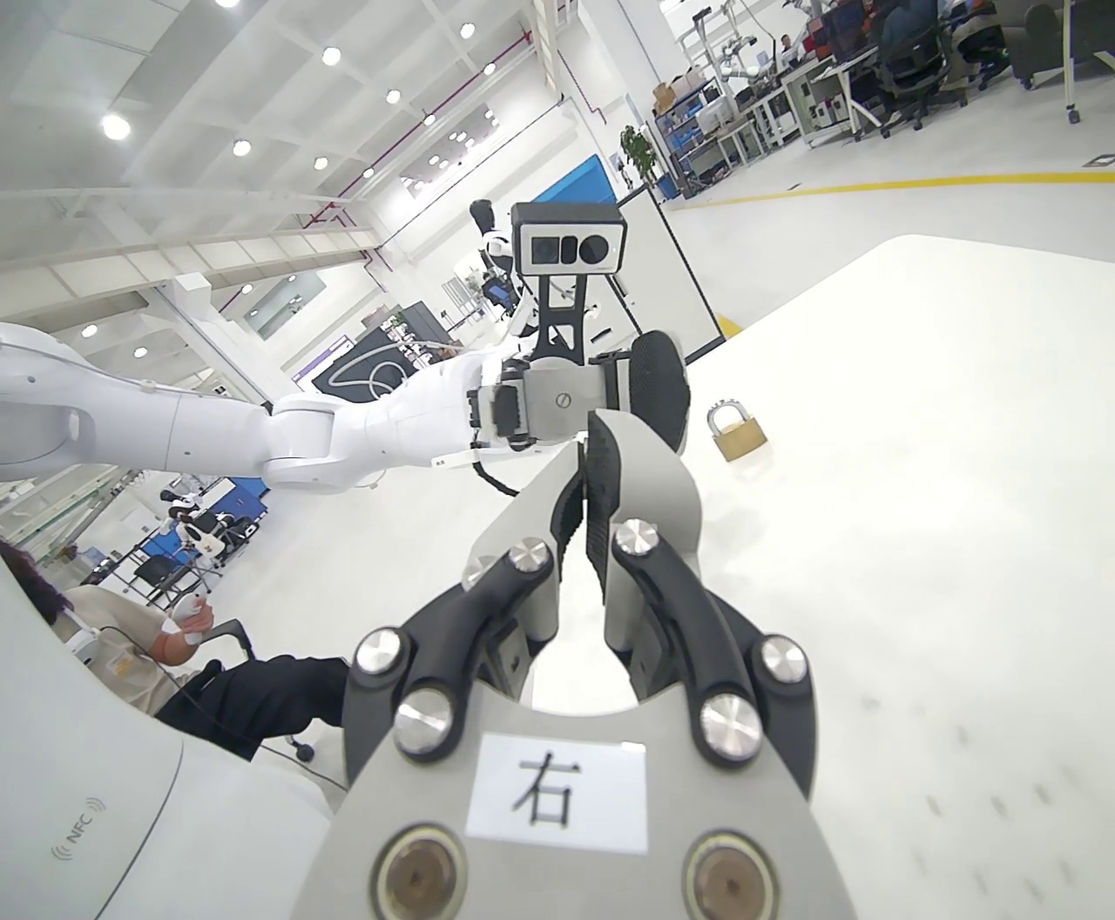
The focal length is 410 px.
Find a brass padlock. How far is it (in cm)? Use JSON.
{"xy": [737, 439], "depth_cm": 40.9}
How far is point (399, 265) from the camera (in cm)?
640.8
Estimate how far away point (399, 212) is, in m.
6.287
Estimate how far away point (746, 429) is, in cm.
40.1
